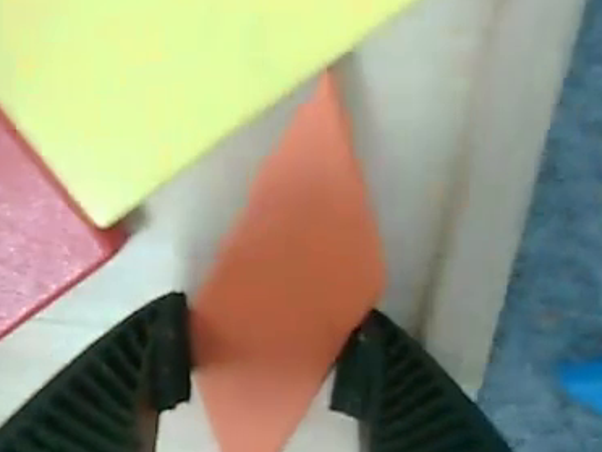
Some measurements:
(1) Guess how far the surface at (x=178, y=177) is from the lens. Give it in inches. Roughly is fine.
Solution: It's about 4 inches away.
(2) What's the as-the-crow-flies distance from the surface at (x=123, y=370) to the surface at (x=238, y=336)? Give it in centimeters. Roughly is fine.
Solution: About 2 centimeters apart.
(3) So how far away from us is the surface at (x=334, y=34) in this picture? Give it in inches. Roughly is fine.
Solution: I'd estimate 4 inches.
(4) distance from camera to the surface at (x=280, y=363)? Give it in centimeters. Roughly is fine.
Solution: Its depth is about 12 centimeters.
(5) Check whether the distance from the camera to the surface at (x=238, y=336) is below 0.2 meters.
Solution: yes
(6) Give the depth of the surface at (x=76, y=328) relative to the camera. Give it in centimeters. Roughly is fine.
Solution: 12 centimeters, roughly.
